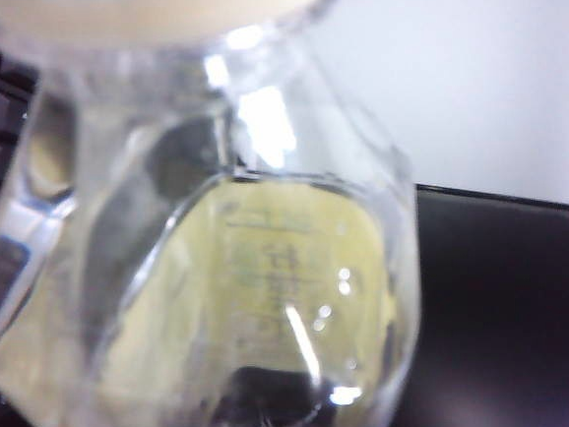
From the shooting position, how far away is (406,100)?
0.324m

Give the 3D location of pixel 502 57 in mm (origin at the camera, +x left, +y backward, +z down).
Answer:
(-158, -320, -113)

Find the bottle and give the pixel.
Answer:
(225, 271)

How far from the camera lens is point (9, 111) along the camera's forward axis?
0.185 metres

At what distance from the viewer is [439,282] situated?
202 millimetres

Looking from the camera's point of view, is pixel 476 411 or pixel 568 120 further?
pixel 568 120

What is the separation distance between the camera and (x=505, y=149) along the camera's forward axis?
0.315 metres

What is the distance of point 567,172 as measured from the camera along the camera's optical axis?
1.014 ft

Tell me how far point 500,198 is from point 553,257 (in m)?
0.035

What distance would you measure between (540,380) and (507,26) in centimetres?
24.9

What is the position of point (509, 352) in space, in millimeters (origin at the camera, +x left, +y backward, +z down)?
(-100, -197, 62)

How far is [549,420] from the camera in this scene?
196 mm

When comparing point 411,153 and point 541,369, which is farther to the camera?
point 411,153

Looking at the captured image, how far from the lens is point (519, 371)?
0.197 m

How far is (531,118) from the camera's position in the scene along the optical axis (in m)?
0.315

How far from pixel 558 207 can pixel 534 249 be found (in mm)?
23
